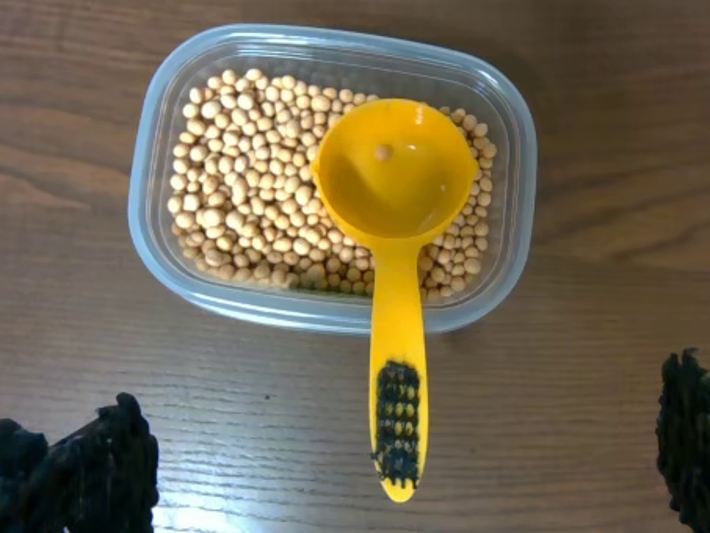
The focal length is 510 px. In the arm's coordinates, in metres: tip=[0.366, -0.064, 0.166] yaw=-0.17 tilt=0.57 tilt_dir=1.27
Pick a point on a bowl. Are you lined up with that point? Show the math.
Bowl: at (389, 68)
Going straight down, the gripper lands at: (365, 375)
Error right in the picture ≈ 0.009 m
Error up in the picture ≈ 0.130 m
Picture right, in the arm's axes = (cos(yaw), sin(yaw)) = (cos(-0.17), sin(-0.17)) = (0.986, -0.169)
Picture up, in the arm's axes = (-sin(yaw), cos(yaw)) = (0.169, 0.986)
Move = error right × picture right + error up × picture up = 0.009 × (0.986, -0.169) + 0.130 × (0.169, 0.986) = (0.031, 0.127) m
Goal = tip + move = (0.366, -0.064) + (0.031, 0.127) = (0.397, 0.063) m
Distance to move = √(0.031² + 0.127²) = 0.131 m
Lined up (within 0.02 m)? 0.131 ≥ 0.02, so no
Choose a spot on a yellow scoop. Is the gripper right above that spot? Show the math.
Yellow scoop: at (394, 166)
Going straight down, the gripper lands at: (365, 375)
Error right in the picture ≈ 0.013 m
Error up in the picture ≈ 0.090 m
Picture right, in the arm's axes = (cos(yaw), sin(yaw)) = (cos(-0.17), sin(-0.17)) = (0.986, -0.169)
Picture up, in the arm's axes = (-sin(yaw), cos(yaw)) = (0.169, 0.986)
Move = error right × picture right + error up × picture up = 0.013 × (0.986, -0.169) + 0.090 × (0.169, 0.986) = (0.028, 0.087) m
Goal = tip + move = (0.366, -0.064) + (0.028, 0.087) = (0.394, 0.023) m
Distance to move = √(0.028² + 0.087²) = 0.091 m
Lined up (within 0.02 m)? 0.091 ≥ 0.02, so no
